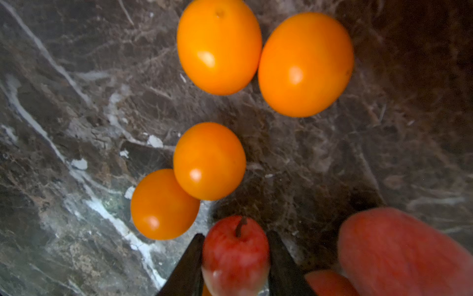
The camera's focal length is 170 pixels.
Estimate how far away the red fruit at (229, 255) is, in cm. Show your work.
Real size ≈ 3.1 cm
Edges: (202, 255), (269, 255)
Size in the image = 269 − 202 = 67 px
Distance = focal length × real size ÷ size in the image = 170 × 3.1 ÷ 67 = 7.9 cm
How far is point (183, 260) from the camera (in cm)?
7.3
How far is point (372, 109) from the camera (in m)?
0.078
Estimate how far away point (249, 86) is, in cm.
8.4
